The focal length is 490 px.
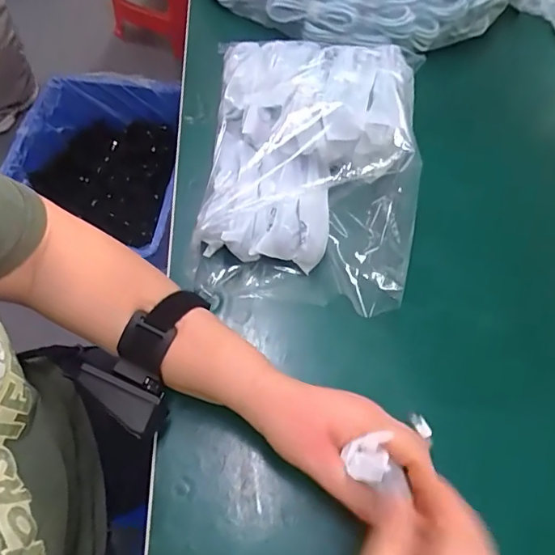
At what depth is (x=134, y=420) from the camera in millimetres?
355

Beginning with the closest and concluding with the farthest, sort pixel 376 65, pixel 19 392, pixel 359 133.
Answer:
1. pixel 19 392
2. pixel 359 133
3. pixel 376 65

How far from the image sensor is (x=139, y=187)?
1279 mm

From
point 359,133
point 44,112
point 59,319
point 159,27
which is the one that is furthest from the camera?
point 159,27

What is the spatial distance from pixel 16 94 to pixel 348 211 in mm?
1301

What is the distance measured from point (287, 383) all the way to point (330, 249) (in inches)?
6.63

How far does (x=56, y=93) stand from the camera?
131.7cm

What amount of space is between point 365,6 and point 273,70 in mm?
165

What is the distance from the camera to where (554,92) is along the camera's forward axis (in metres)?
0.638

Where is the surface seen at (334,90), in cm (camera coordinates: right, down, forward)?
(5.6, -18.5, 48.7)

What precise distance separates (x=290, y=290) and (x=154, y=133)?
41.35 inches

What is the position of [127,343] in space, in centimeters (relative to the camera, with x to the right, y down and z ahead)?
(-11.0, 4.8, 36.0)

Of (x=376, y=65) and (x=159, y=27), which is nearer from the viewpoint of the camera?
(x=376, y=65)

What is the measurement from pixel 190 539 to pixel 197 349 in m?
0.142

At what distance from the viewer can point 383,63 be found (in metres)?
0.511

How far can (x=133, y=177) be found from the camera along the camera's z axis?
1282 mm

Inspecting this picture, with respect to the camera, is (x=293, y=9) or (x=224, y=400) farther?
(x=293, y=9)

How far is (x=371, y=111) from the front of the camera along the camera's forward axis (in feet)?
1.524

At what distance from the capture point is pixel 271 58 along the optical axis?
0.531 m

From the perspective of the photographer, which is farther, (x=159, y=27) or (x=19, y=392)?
(x=159, y=27)

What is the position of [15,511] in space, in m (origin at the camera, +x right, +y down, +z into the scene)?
(-0.159, 0.142, 0.300)

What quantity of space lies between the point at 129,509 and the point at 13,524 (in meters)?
0.272

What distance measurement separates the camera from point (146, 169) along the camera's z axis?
4.139ft
